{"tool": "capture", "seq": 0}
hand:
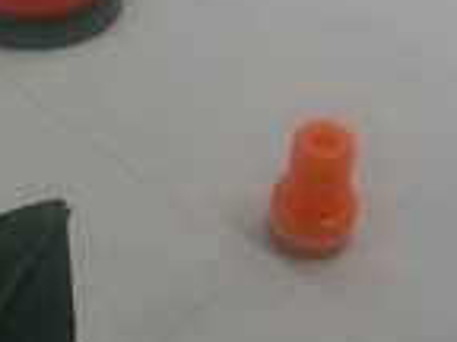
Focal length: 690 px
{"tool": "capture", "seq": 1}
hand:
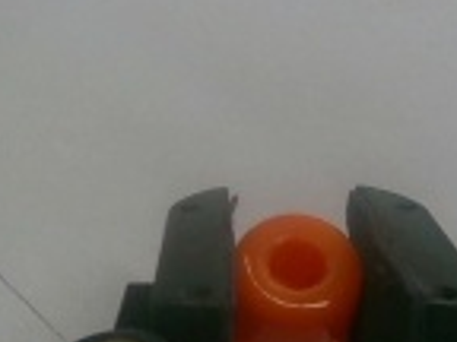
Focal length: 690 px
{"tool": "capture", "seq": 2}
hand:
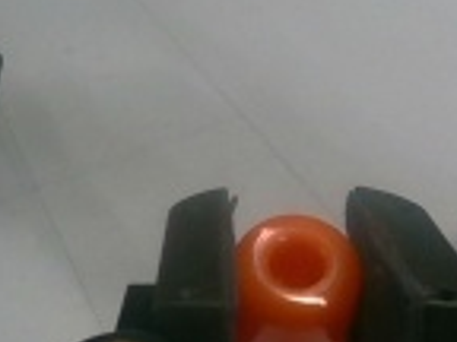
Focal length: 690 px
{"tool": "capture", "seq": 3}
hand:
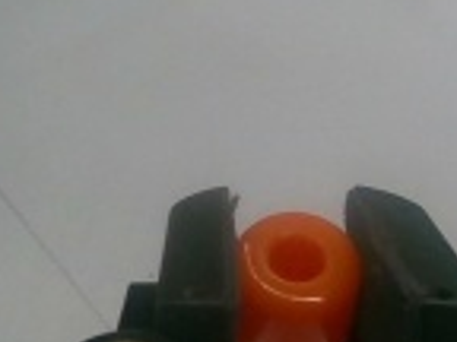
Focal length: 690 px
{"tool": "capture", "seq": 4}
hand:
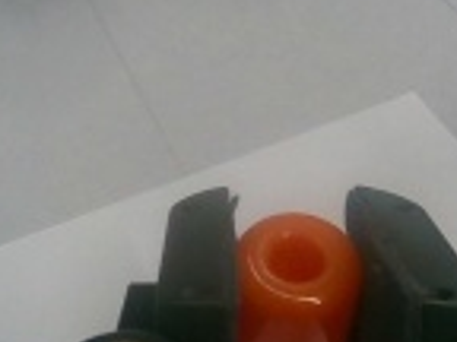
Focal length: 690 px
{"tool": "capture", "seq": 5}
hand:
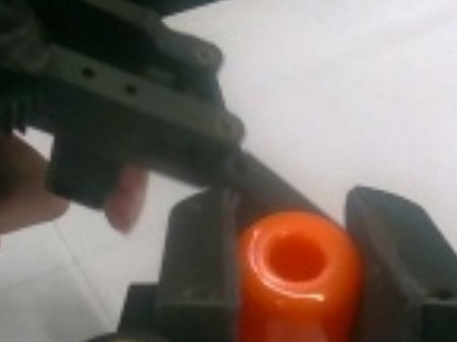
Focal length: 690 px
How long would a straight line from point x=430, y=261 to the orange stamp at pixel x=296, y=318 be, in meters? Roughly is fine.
0.02 metres
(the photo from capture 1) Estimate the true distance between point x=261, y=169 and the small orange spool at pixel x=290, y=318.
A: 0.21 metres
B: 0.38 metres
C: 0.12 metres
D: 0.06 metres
D
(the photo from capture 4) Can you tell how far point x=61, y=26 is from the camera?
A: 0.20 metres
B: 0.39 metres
A
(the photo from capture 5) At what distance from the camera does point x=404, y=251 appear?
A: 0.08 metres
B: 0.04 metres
A
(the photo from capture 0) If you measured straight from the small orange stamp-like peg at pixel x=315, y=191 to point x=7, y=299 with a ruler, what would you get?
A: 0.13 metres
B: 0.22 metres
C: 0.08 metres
A
